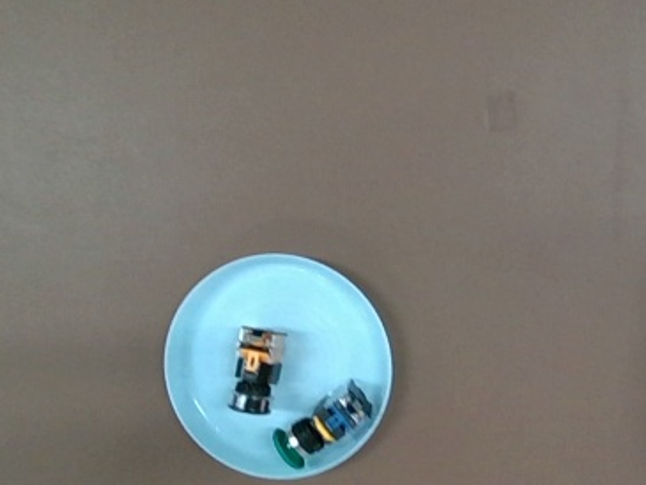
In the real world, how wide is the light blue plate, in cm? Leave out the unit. 18.4
